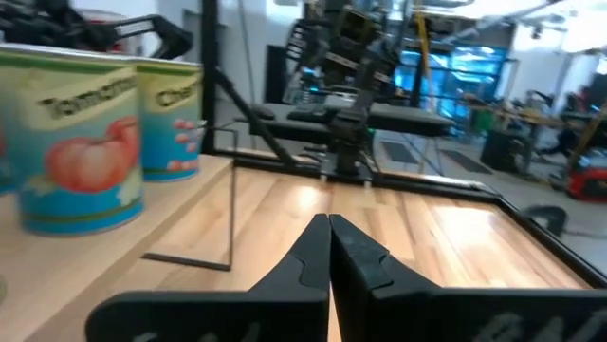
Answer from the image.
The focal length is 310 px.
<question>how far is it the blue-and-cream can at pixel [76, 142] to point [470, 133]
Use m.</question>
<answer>6.114 m.</answer>
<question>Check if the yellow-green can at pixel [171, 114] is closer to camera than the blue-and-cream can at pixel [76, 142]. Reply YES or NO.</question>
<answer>NO.</answer>
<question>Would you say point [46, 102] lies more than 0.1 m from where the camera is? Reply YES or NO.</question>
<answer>YES.</answer>
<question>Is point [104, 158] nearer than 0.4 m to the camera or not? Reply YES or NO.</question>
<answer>YES.</answer>
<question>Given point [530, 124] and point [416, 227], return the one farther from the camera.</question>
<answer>Point [530, 124].</answer>
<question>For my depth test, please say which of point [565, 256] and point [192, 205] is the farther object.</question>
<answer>Point [565, 256].</answer>
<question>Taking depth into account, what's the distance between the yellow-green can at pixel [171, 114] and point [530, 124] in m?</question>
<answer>5.584 m.</answer>
